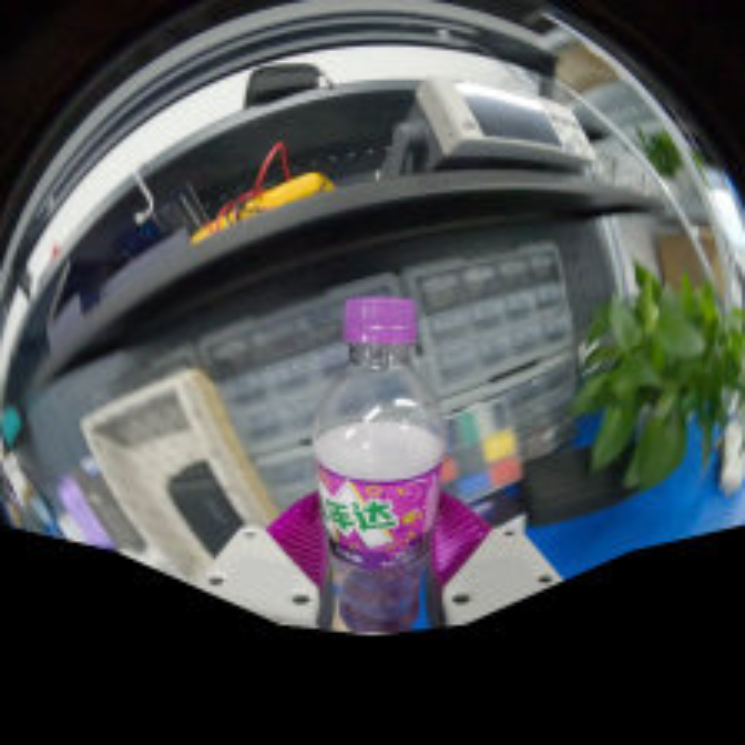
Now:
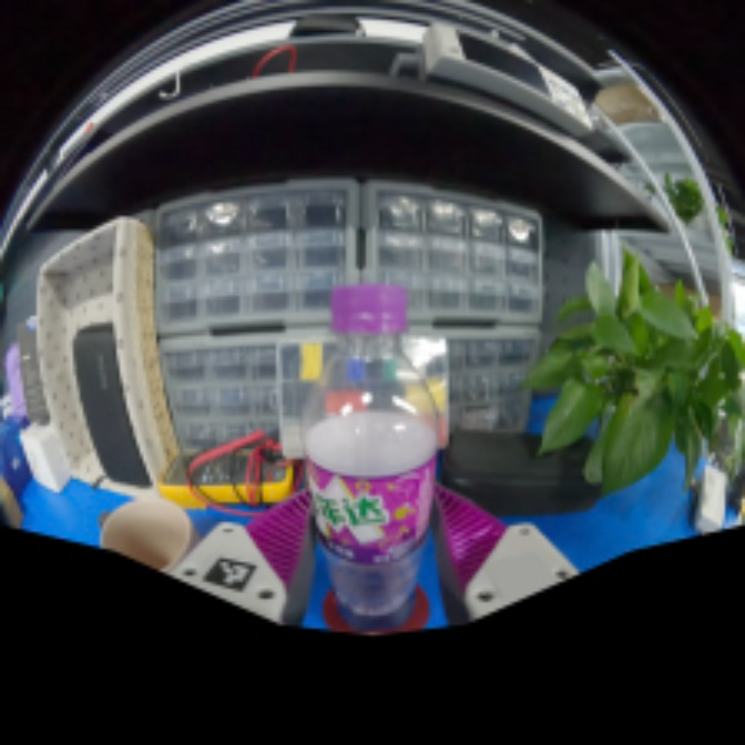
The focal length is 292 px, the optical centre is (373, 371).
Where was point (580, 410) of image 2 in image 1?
[618, 432]
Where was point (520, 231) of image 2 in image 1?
[542, 267]
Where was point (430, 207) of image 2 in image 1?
[465, 277]
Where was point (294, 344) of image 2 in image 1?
hidden
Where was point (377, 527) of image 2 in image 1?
moved
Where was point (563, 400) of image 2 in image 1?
[605, 428]
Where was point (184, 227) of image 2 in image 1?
[238, 357]
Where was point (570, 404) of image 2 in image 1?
[610, 427]
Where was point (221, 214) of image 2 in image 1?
[272, 338]
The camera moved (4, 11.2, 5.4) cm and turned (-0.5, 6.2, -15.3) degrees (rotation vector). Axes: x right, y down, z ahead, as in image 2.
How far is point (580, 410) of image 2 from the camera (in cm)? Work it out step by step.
In image 1: (618, 432)
Lens distortion: too large to triangulate
Depth ≈ 24.3 cm
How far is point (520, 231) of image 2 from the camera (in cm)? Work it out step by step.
In image 1: (542, 267)
Lens distortion: too large to triangulate
Depth ≈ 35.4 cm
